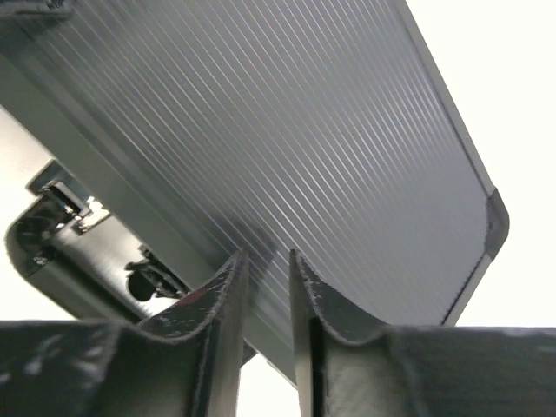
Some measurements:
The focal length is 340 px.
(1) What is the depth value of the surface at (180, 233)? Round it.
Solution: Somewhere near 14 centimeters.
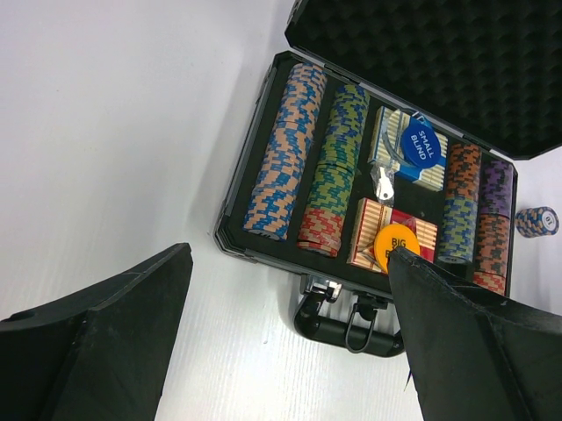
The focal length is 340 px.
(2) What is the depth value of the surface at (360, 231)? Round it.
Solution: Somewhere near 32 centimeters.
